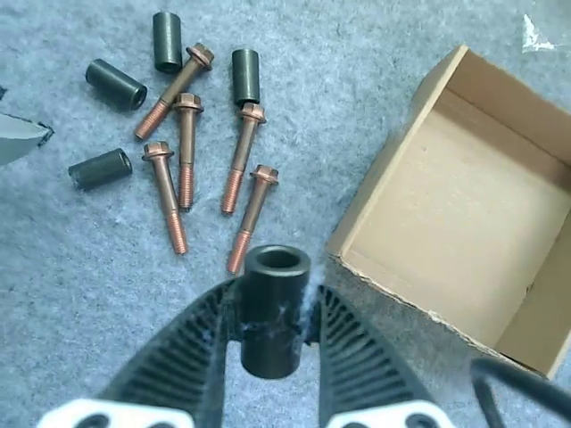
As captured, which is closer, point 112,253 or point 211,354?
point 211,354

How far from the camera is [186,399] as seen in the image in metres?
0.081

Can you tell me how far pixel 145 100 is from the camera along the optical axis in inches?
10.79

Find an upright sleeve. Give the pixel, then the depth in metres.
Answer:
(272, 325), 0.108 metres

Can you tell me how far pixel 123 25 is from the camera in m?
0.274

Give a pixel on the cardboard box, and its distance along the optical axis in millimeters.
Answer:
[455, 205], 291 millimeters

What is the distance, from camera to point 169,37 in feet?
0.863

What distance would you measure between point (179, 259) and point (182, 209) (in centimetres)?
3.4

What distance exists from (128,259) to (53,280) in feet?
0.160

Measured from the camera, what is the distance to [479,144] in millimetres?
295

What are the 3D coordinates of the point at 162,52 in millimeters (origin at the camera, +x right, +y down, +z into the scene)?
(-86, -105, 261)

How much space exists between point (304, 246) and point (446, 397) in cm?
14.7

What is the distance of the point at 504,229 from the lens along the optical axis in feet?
0.966

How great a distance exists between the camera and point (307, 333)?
0.375ft

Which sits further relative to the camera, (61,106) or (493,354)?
(61,106)

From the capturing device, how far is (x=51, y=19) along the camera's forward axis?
10.58 inches

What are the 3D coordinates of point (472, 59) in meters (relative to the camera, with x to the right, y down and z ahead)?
(0.110, -0.096, 0.250)

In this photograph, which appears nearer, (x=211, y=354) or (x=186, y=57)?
(x=211, y=354)

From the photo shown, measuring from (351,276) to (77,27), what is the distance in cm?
25.2
